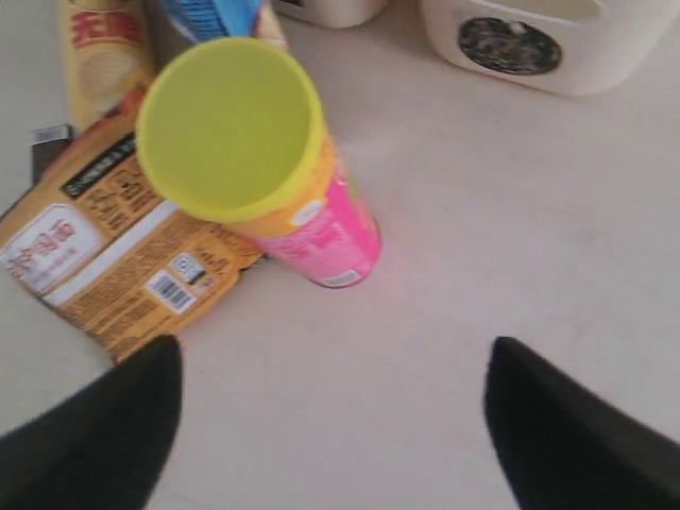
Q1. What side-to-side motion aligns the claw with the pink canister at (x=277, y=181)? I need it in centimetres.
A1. Left: 2.1 centimetres

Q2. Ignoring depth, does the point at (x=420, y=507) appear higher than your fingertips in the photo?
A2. No

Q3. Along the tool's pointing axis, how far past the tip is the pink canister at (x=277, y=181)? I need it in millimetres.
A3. 85 millimetres

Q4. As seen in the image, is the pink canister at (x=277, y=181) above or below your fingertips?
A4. Above

